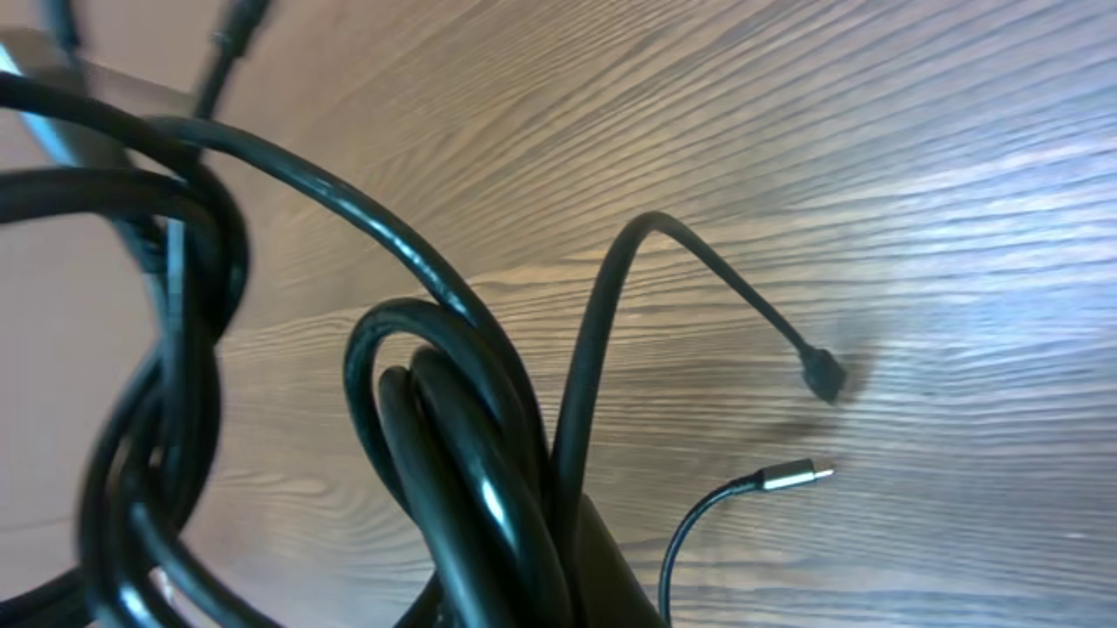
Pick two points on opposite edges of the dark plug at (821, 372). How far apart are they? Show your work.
Real size: about 2.3 cm
Opposite edges: (805, 352), (838, 393)
Size in the image = sqrt((838 - 805)^2 + (393 - 352)^2) = 53 px
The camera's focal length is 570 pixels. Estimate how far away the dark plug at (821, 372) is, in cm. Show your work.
Depth = focal length * real size / size in the image = 570 * 2.3 / 53 = 24.7 cm
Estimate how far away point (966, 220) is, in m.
0.225
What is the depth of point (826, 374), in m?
0.256
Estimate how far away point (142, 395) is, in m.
0.103
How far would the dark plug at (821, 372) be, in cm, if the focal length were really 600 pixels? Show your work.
Depth = focal length * real size / size in the image = 600 * 2.3 / 53 = 26.0 cm
